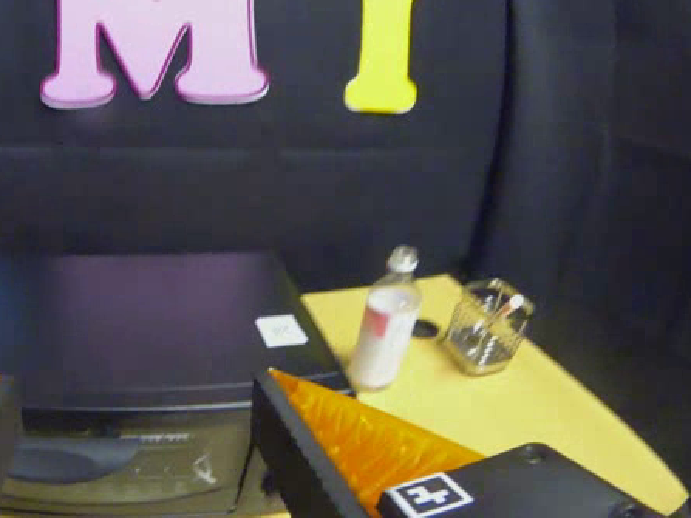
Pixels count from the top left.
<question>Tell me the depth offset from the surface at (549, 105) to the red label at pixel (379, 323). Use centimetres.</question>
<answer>around -46.3 centimeters</answer>
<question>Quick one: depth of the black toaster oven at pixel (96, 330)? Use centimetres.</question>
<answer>around 32.7 centimeters</answer>
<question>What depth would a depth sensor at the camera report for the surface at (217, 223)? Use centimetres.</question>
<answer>around 80.4 centimeters</answer>
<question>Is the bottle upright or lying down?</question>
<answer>The bottle is standing upright.</answer>
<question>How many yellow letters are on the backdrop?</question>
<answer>There is one yellow letter on the backdrop.</answer>
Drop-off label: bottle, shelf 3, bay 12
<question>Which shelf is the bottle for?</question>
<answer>Shelf 3</answer>
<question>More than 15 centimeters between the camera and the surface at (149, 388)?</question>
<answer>yes</answer>
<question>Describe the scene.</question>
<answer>A light wooden table stands in front of a dark curtain with large pink and yellow letters on it. On the table are a bottle with a pale body and a red patch, a small wire basket holding something, and a large black appliance with a see-through front. Part of a black and orange gripper with a black-and-white marker is in the foreground.</answer>
